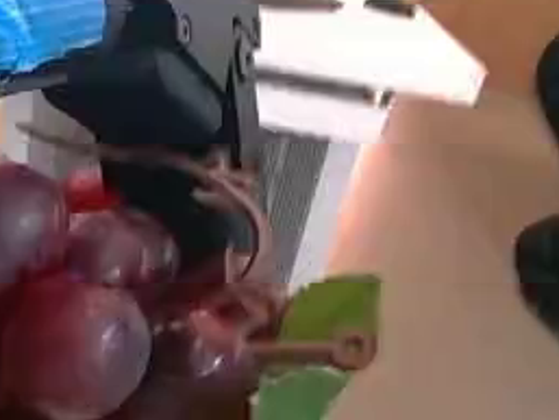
What's the 3D distance pixel (275,83) to pixel (301,94)?
4 cm.
Between pixel (329,151) and pixel (388,33), what's closest to the camera?
Pixel (388,33).
what's the real distance pixel (329,151) to pixel (436,51)
30 cm.
Where along the depth axis is pixel (436,51), counting from the camera?
127 cm.
distance camera pixel (275,125)
122 cm.
Please report the distance between the lens and pixel (301,94).
121 cm.
What's the distance from my viewpoint to pixel (275,83)?
120 cm.
For the log: distance between pixel (275,125) and pixel (388,33)?
23 cm.
